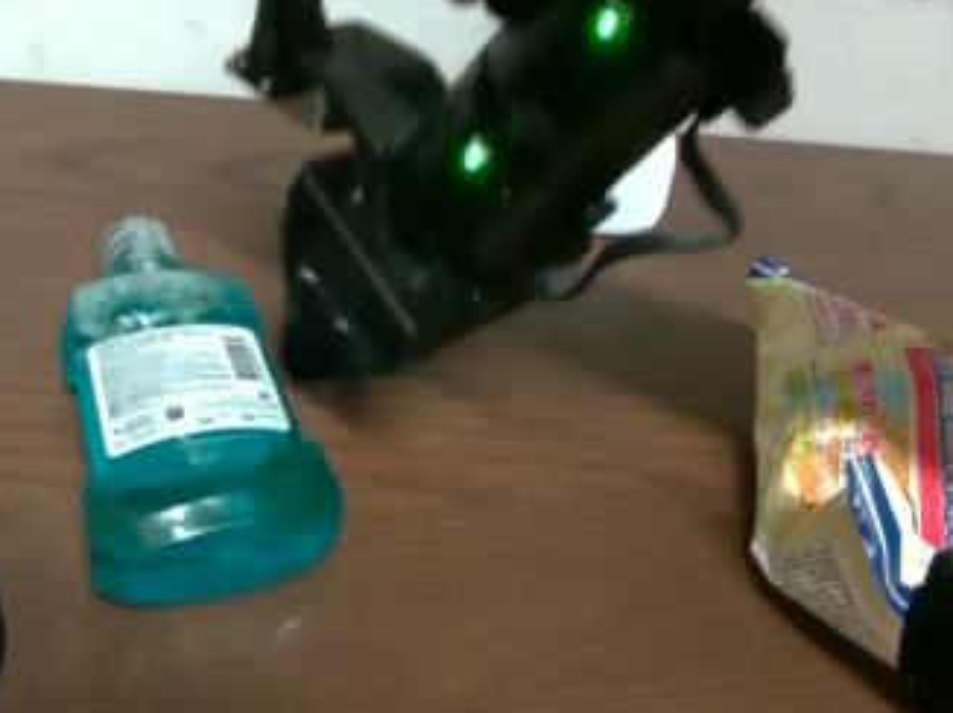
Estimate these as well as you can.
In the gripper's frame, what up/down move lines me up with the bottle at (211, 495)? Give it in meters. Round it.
0.11 meters down.
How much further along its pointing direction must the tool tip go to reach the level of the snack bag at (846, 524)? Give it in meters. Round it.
0.15 meters.
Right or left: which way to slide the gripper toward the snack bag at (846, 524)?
Right.
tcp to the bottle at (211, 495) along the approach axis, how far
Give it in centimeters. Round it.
14 centimeters.
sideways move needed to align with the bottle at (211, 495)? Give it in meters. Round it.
0.07 meters to the left.
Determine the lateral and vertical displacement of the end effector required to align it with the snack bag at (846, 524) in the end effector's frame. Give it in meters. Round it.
0.12 meters to the right, 0.13 meters down.
